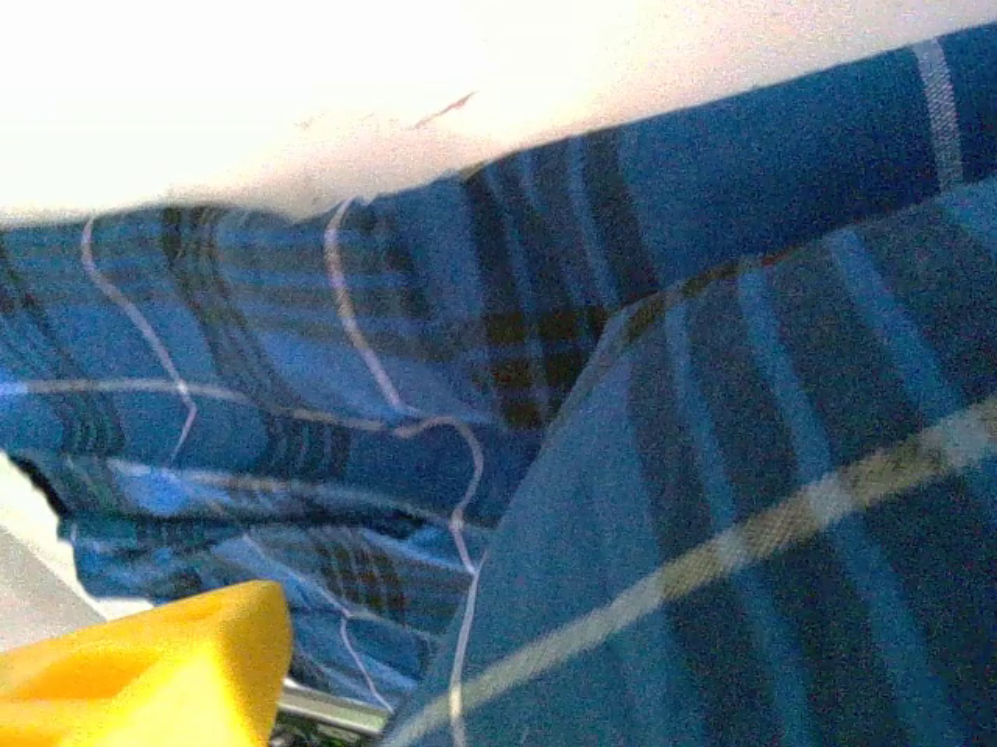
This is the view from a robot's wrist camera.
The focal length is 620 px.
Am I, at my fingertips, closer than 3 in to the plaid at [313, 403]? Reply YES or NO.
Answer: NO
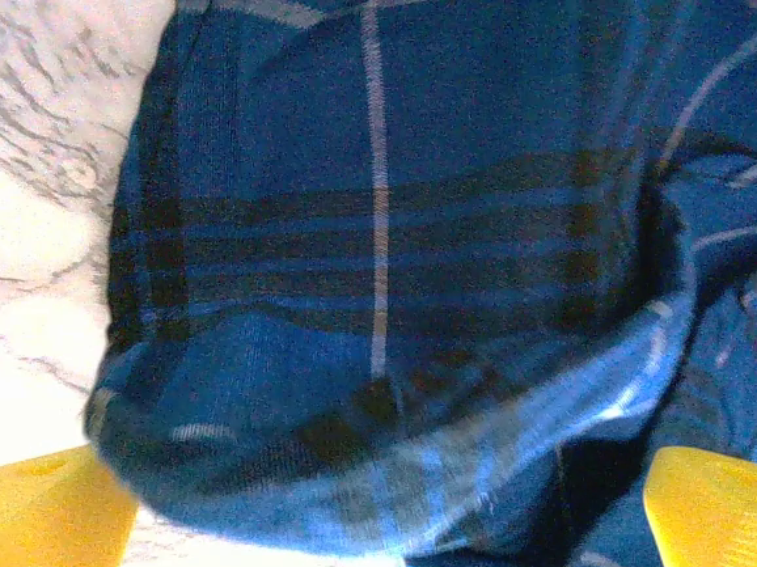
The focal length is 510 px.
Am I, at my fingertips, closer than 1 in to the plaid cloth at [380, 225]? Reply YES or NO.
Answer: NO
